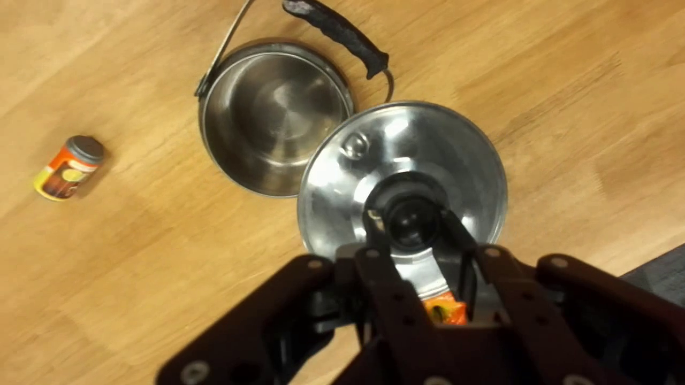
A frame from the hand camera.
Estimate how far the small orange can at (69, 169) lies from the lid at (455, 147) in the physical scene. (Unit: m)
0.300 metres
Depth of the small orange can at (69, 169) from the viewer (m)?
0.312 metres
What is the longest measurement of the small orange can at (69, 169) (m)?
0.061 metres
